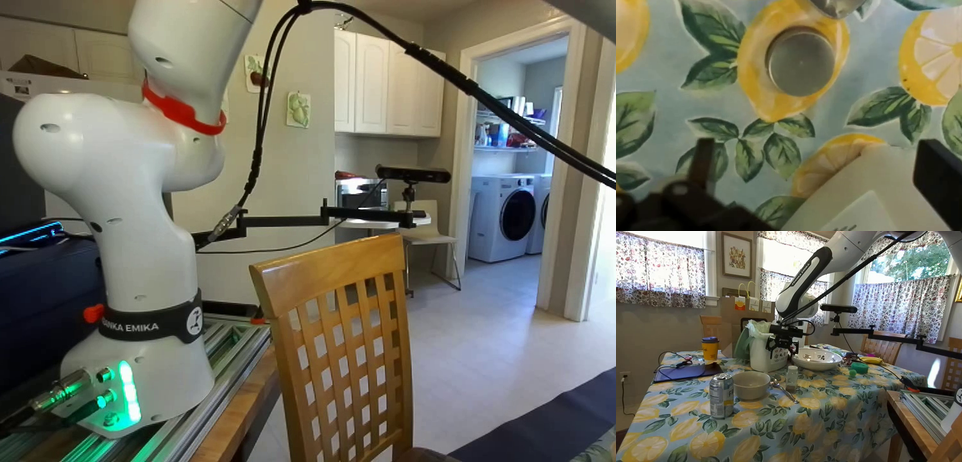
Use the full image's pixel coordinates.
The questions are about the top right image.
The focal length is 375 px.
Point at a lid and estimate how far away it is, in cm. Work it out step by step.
Position in the image: (802, 62)
Opposite edges: (765, 62), (834, 62)
Apparent size = 834 - 765 = 69 px
Physical size: about 4.2 cm
Depth = focal length * physical size / apparent size = 375 * 4.2 / 69 = 22.8 cm
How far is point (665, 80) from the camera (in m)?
0.235
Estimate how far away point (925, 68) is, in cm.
24.8
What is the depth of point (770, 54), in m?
0.229
